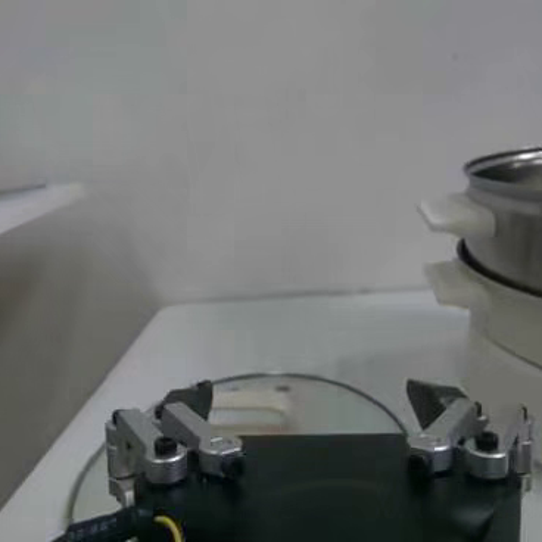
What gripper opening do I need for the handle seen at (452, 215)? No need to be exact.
0.05 meters
